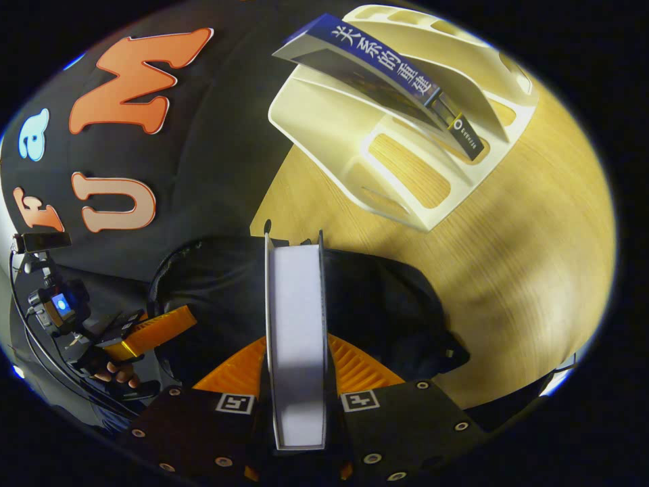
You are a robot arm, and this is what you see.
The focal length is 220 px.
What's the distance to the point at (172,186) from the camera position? ~0.500m
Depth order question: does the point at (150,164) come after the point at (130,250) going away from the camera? No
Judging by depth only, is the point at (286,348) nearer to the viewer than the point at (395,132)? Yes
